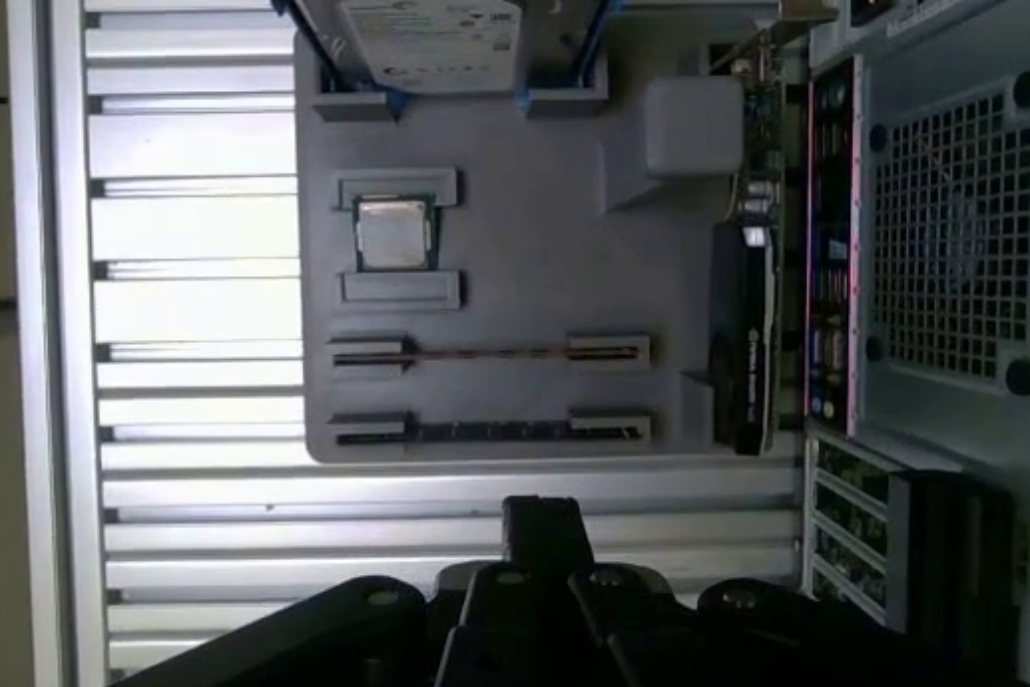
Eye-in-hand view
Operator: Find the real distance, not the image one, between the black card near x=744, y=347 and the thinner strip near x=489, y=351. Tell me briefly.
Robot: About 117 mm, straight-line.
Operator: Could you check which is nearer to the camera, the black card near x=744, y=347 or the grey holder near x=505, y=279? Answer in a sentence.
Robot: The black card is closest.
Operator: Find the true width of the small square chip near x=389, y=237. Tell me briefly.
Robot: About 35 mm, judging by the image.
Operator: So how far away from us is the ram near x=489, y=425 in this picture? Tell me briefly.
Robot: Looks like 369 mm.
